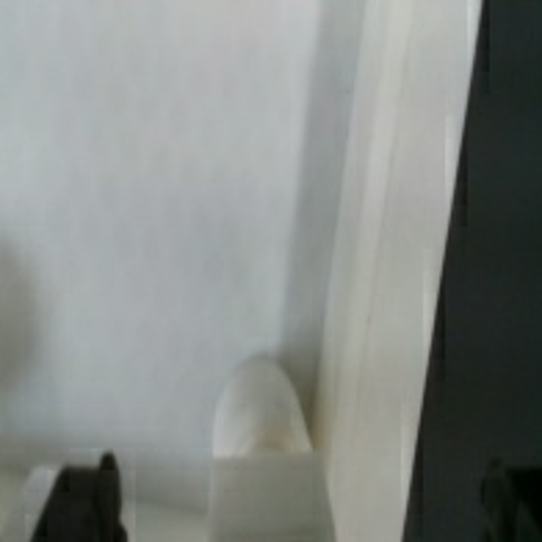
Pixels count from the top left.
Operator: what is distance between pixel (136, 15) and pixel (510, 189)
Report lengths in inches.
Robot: Roughly 5.3 in.
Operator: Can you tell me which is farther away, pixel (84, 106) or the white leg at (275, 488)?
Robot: Pixel (84, 106).
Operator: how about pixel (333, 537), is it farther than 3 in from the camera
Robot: Yes.
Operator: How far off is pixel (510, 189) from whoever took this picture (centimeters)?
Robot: Roughly 16.1 cm.
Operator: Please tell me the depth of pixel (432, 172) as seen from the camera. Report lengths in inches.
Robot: Roughly 5.1 in.
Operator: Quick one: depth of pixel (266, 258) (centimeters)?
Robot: Roughly 15.1 cm.
